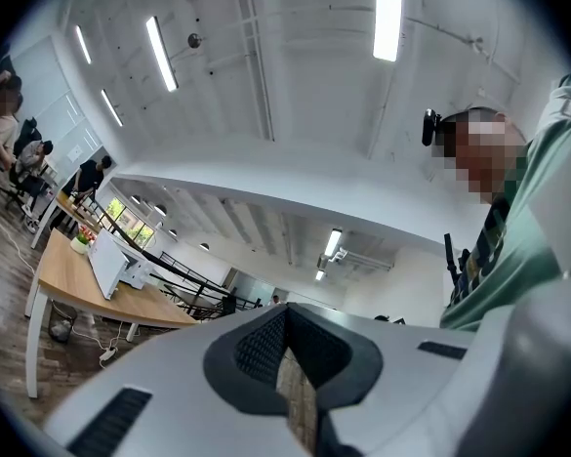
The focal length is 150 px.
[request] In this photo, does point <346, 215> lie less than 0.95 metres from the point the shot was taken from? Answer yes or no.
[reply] No.
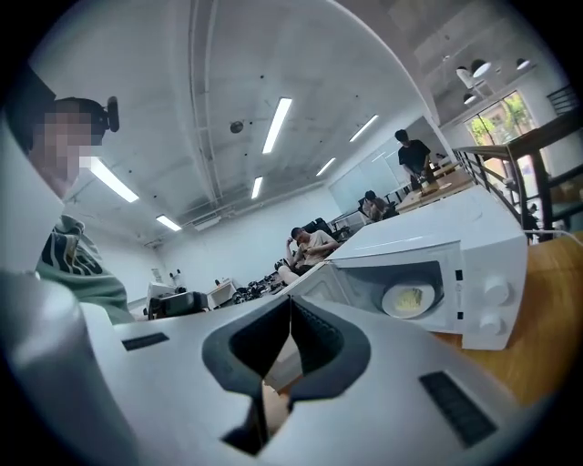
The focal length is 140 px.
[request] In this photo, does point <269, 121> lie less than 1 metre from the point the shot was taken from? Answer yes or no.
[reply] No.
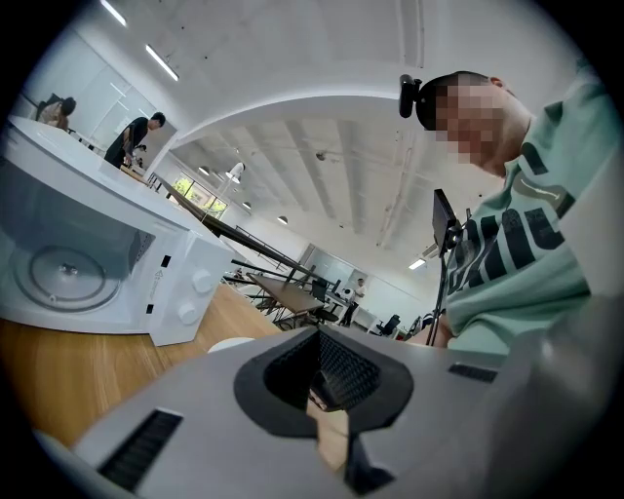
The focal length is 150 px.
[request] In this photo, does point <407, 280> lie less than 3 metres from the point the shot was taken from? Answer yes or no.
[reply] No.
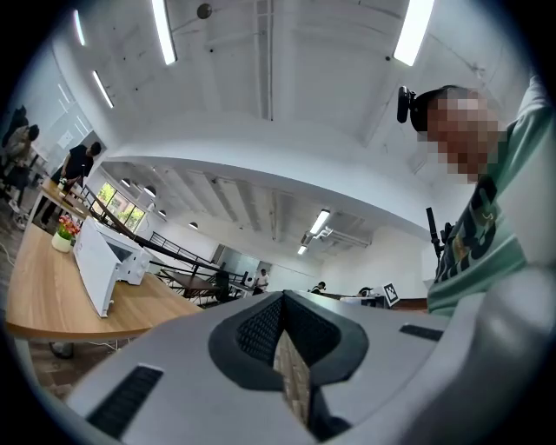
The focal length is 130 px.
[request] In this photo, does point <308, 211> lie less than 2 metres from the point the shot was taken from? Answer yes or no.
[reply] No.
